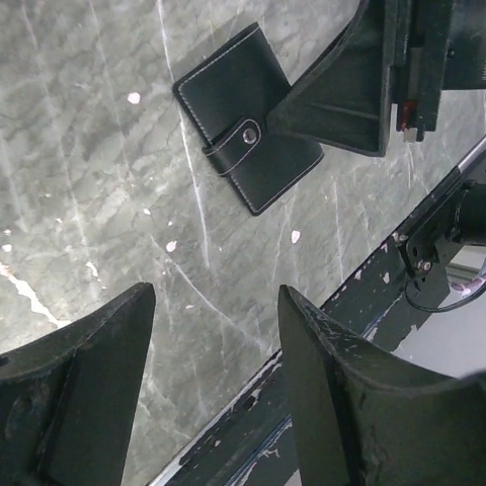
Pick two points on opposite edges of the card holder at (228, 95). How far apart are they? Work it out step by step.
Actual size ~ 10.5 cm
Edges: (213, 54), (284, 191)
Size in pixels = sqrt((284 - 213)**2 + (191 - 54)**2) = 154 px
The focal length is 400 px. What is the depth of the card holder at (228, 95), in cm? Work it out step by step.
Depth = focal length * actual size / size in pixels = 400 * 10.5 / 154 = 27.3 cm
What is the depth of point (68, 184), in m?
0.225
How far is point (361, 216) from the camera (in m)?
0.357
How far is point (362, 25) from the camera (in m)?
0.193
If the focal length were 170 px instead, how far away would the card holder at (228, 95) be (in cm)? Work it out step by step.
Depth = focal length * actual size / size in pixels = 170 * 10.5 / 154 = 11.6 cm
